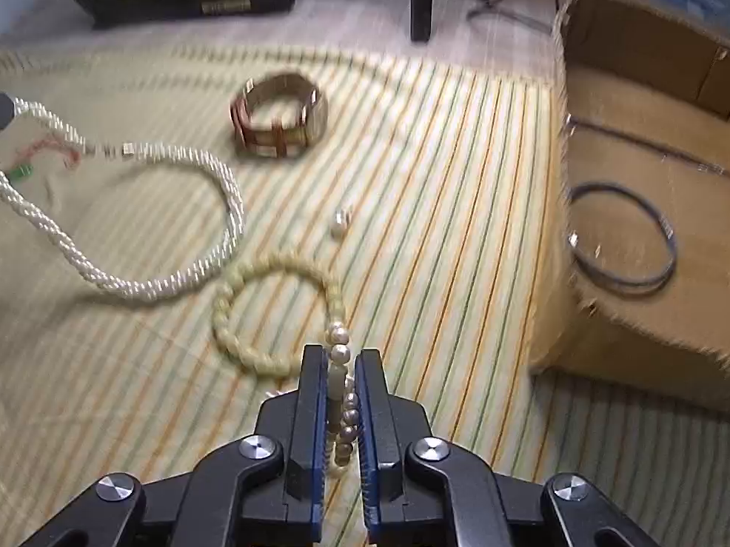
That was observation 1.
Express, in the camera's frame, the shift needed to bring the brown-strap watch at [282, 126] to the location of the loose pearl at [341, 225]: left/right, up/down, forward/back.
3.3 centimetres right / 5.7 centimetres down / 2.5 centimetres back.
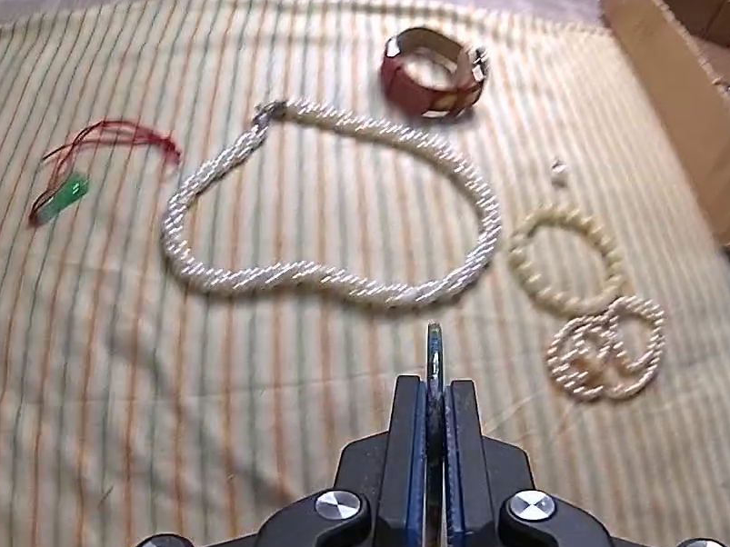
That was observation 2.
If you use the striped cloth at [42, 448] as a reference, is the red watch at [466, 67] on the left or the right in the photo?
Right.
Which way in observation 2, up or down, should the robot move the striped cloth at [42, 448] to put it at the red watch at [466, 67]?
Up.
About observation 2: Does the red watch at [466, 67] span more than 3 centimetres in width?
Yes.
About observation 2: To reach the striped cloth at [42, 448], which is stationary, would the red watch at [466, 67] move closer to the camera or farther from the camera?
Closer.
